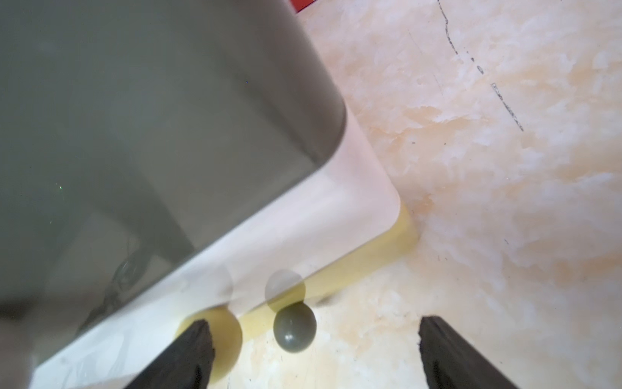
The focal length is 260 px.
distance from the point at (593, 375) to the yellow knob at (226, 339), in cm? 18.1 cm
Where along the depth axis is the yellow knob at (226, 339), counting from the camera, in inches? 4.2 in
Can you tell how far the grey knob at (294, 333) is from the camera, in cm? 15.9 cm
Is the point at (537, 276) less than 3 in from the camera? no
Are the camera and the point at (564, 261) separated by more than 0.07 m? yes
